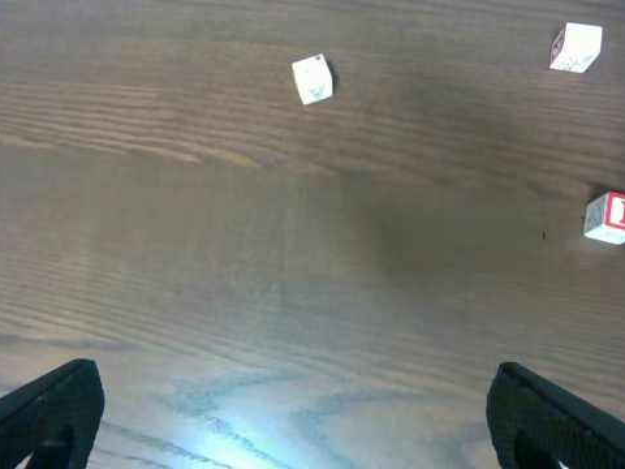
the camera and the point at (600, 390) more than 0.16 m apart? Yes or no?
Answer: Yes
